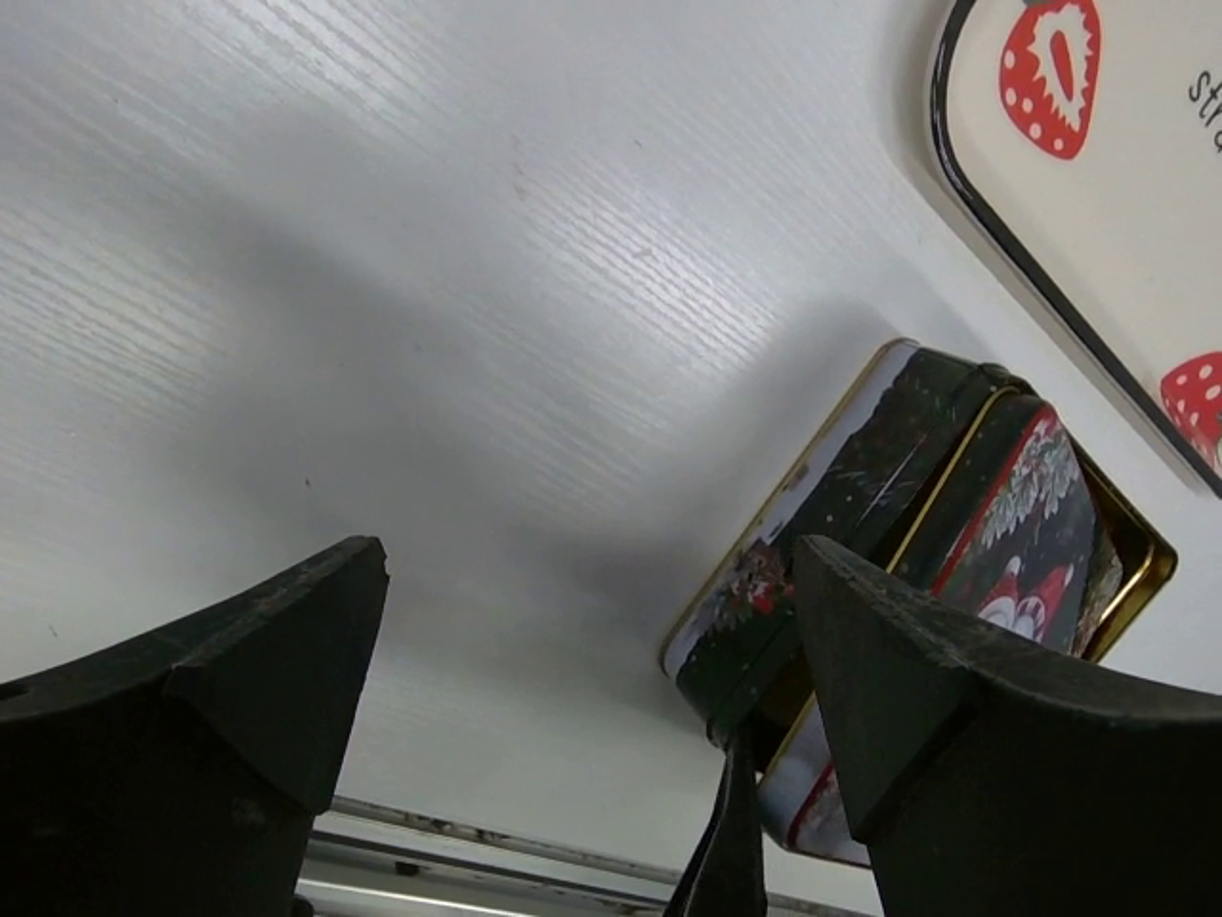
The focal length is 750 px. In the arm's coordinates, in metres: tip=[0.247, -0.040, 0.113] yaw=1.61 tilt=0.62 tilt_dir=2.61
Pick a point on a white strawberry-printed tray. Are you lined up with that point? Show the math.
White strawberry-printed tray: pixel (1075, 123)
Where the gripper would land if lowered vertically: (480, 406)
Error right in the picture ≈ 0.231 m
Error up in the picture ≈ 0.087 m
Picture right, in the arm's axes = (cos(yaw), sin(yaw)) = (cos(1.61), sin(1.61)) = (-0.039, 0.999)
Picture up, in the arm's axes = (-sin(yaw), cos(yaw)) = (-0.999, -0.039)
Move = error right · picture right + error up · picture up = 0.231 · (-0.039, 0.999) + 0.087 · (-0.999, -0.039) = (-0.096, 0.227) m
Target = tip + move = (0.247, -0.040) + (-0.096, 0.227) = (0.151, 0.187) m
Length of the move = √((-0.096)² + 0.227²) = 0.246 m
Lined up (within 0.02 m)? 0.246 ≥ 0.02, so no
